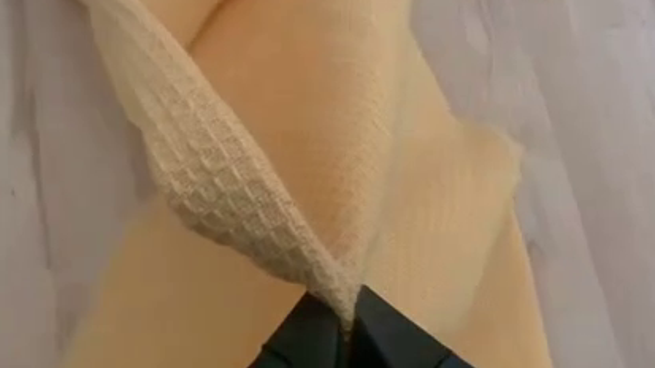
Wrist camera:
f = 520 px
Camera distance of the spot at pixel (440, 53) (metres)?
Approximately 0.364 m.
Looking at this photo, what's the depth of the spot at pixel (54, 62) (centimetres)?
Approximately 28.6 cm.
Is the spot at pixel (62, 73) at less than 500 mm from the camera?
Yes.
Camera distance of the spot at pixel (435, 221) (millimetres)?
Approximately 300 mm.
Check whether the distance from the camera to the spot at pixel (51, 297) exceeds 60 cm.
No.
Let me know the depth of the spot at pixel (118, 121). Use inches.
Approximately 11.2 in.
